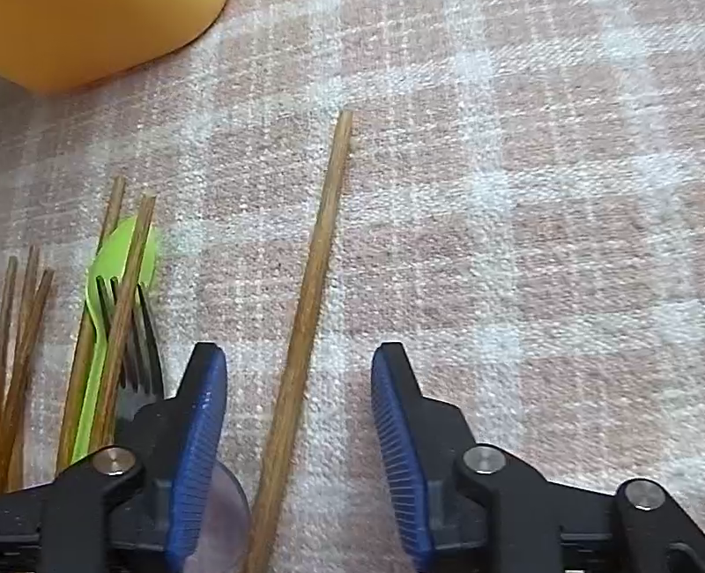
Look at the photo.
the depth at the lone chopstick near (x=300, y=338), in metres?
The lone chopstick near (x=300, y=338) sits about 0.148 m away.
the depth at the spot at pixel (x=551, y=116), in metres?
The spot at pixel (x=551, y=116) sits about 0.136 m away.
the depth at the spot at pixel (x=175, y=162), in metres?
The spot at pixel (x=175, y=162) sits about 0.175 m away.
